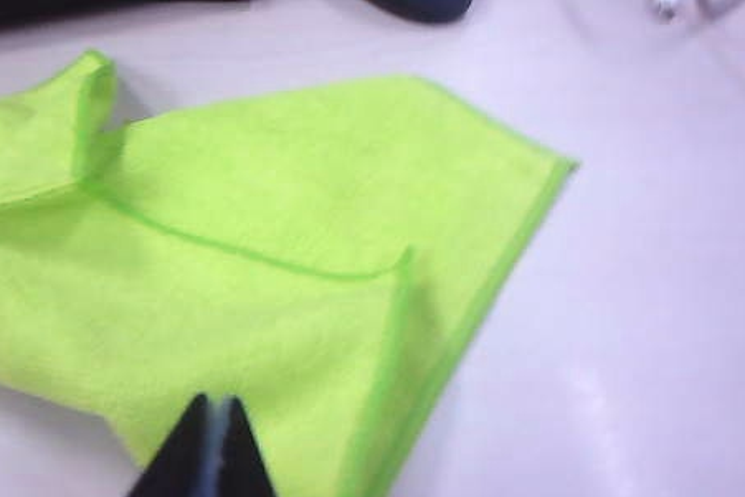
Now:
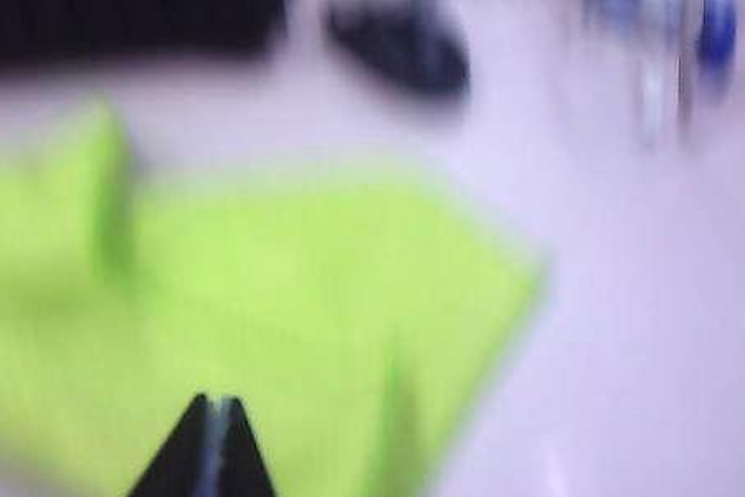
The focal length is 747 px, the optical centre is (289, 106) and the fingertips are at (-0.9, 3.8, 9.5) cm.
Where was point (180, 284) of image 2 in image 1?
[175, 214]
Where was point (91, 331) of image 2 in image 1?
[80, 266]
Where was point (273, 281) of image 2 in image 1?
[273, 200]
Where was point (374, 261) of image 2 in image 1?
[380, 172]
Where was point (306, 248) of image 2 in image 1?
[307, 165]
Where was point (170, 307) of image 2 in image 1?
[165, 237]
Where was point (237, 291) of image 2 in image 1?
[235, 214]
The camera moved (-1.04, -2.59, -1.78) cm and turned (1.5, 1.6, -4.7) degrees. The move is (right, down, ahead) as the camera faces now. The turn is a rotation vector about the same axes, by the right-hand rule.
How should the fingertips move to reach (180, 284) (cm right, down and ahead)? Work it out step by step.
In image 1: (175, 214)
Lens distortion: small
Corrected for the turn = (175, 214) rotated by (-1.5, -1.6, 4.7) degrees = (144, 224)
Parallax in y = 224 - 284 = -60 px
Pixels from centre = 224 - 106 = 118 px
Depth = (focal length * move down - pixels from centre * move ahead) / parallax = (747 * (-2.59) - 118 * (-1.78)) / (-60) = (-1934.73 - (-210.04)) / (-60) = -1724.69 / (-60) = 28.7 cm
Right of the camera = (x - centre x) * depth / focal length = (180 - 289) * 28.7 / 747 = -4.2 cm
Down from the camera = (y - centre y) * depth / focal length = (284 - 106) * 28.7 / 747 = 6.8 cm
From the fingertips = (right, down, depth) - fingertips = (-4.2, 6.8, 28.7) - (-0.9, 3.8, 9.5) = (-3.3, 3.0, 19.2) cm
Is that point where the fingertips would close? no
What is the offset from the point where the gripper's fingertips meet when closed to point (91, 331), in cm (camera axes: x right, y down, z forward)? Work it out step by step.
In image 1: (80, 266)
Lens distortion: small
Corrected for the turn = (80, 266) rotated by (-1.5, -1.6, 4.7) degrees = (43, 269)
Parallax in y = 269 - 331 = -62 px
Pixels from centre = 269 - 106 = 163 px
Depth = (focal length * move down - pixels from centre * move ahead) / parallax = (747 * (-2.59) - 163 * (-1.78)) / (-62) = (-1934.73 - (-290.14)) / (-62) = -1644.59 / (-62) = 26.5 cm
Right of the camera = (x - centre x) * depth / focal length = (91 - 289) * 26.5 / 747 = -7.0 cm
Down from the camera = (y - centre y) * depth / focal length = (331 - 106) * 26.5 / 747 = 8.0 cm
From the fingertips = (right, down, depth) - fingertips = (-7.0, 8.0, 26.5) - (-0.9, 3.8, 9.5) = (-6.1, 4.2, 17.0) cm
Is that point where the fingertips would close? no
